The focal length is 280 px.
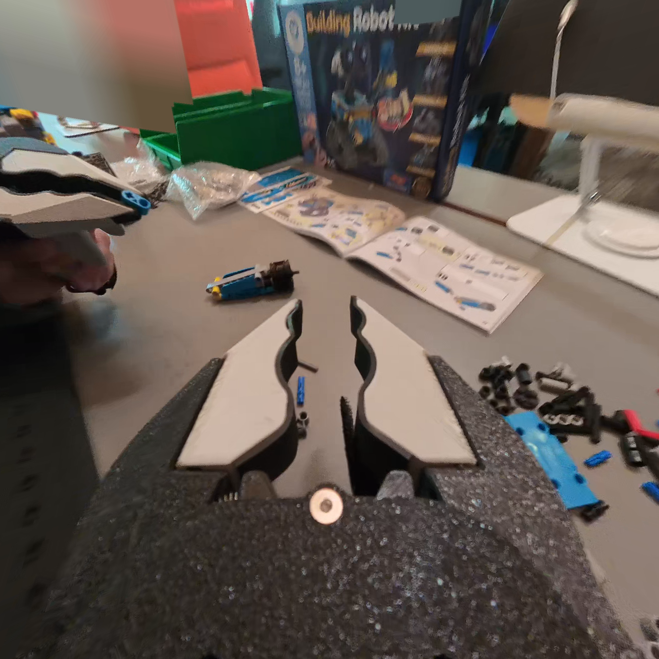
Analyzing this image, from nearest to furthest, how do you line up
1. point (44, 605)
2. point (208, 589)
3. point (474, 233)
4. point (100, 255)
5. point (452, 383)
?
point (208, 589), point (452, 383), point (44, 605), point (100, 255), point (474, 233)

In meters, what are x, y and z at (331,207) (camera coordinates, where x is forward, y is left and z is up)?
(0.432, -0.003, 0.190)

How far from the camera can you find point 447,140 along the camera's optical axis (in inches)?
14.51

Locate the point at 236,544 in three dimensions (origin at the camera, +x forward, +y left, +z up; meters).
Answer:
(0.047, 0.016, -0.036)

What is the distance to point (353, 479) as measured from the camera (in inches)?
6.98

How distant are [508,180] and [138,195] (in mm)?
561

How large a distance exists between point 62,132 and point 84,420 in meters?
1.121

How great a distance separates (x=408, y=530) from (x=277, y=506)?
0.024m

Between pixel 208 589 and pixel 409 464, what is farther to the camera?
pixel 409 464

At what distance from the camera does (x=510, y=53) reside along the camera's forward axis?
30.7cm

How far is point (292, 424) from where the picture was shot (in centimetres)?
7.4

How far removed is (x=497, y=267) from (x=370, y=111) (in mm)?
308

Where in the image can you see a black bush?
(303,420)

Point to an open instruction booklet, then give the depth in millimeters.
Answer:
(428, 267), 315 millimeters

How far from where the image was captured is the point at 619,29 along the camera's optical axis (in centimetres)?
24.0

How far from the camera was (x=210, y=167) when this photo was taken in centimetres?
45.3

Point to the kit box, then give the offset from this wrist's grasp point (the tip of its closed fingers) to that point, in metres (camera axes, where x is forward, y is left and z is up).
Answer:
[374, 89], offset (0.242, -0.065, 0.327)

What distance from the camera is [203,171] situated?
443 millimetres

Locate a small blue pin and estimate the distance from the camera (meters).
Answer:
[300, 390], 0.218 meters

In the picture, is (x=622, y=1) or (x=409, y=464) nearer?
(x=409, y=464)

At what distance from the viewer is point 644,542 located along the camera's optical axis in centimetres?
15.0

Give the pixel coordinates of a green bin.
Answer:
[231,131]
